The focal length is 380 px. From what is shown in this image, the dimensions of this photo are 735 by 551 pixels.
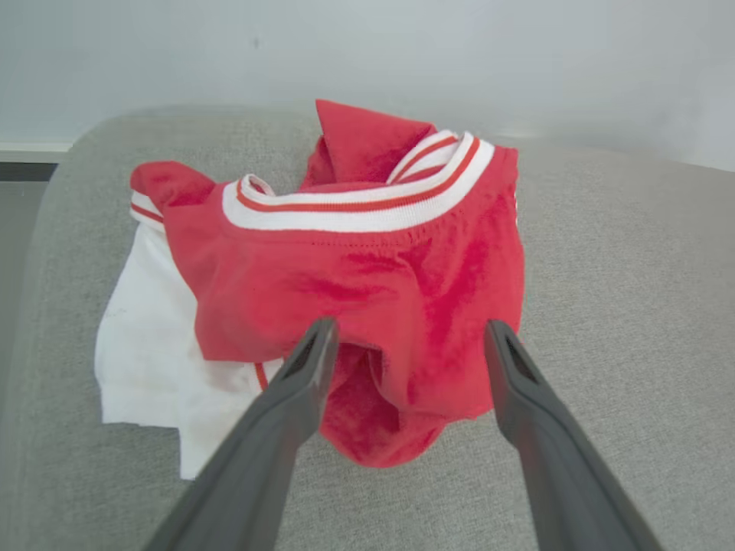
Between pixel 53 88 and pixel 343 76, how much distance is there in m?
0.34

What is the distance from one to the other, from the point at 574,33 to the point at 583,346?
1.454 feet

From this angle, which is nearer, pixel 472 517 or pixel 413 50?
pixel 472 517

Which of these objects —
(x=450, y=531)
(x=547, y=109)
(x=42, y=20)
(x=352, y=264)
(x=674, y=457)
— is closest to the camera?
(x=352, y=264)

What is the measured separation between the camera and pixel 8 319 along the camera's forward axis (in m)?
0.52

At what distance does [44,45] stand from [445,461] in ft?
1.91

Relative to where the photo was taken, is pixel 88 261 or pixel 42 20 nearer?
pixel 88 261

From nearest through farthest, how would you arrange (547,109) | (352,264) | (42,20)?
1. (352,264)
2. (42,20)
3. (547,109)

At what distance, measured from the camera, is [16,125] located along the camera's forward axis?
524mm

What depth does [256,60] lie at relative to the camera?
1.570 feet

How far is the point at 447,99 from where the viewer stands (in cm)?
53.8

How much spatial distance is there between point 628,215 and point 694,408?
16.4cm

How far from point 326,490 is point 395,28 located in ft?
1.59

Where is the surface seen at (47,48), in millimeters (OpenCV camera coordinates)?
(-348, -247, 446)

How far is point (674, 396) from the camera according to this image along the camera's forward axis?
21.4 cm

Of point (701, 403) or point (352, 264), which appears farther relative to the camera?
point (701, 403)

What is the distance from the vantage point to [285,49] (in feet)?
1.54

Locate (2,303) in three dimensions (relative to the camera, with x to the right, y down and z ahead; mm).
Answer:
(-483, 38, 531)

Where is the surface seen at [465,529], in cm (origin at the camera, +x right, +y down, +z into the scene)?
(4.6, 12.2, 16.5)

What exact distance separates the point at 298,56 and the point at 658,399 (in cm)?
50.9

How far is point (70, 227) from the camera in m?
0.22

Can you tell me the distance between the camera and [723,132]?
0.60 m

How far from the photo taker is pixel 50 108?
1.670 feet
